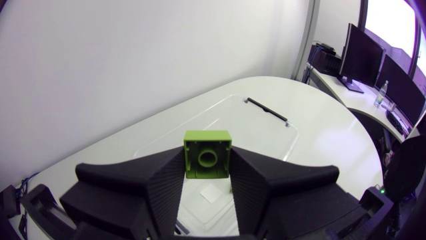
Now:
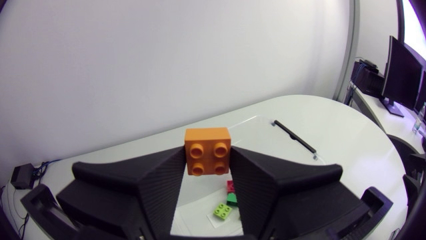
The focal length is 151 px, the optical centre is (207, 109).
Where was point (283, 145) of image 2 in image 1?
[257, 118]
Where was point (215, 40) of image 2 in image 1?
[183, 29]
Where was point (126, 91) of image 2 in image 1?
[99, 86]
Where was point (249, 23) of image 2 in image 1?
[215, 13]
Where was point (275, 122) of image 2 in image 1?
[248, 99]
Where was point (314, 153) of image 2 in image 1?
[286, 121]
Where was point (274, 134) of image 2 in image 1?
[248, 110]
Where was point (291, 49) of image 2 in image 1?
[251, 35]
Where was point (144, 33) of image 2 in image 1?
[117, 25]
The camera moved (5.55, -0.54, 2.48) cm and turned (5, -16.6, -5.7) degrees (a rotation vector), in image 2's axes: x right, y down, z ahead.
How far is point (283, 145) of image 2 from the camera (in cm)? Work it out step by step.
Match in image 1: (257, 118)
Lens distortion: too large to triangulate
Estimated depth: about 26.8 cm
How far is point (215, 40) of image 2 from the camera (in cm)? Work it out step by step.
Match in image 1: (183, 29)
Lens distortion: too large to triangulate
Estimated depth: about 45.5 cm
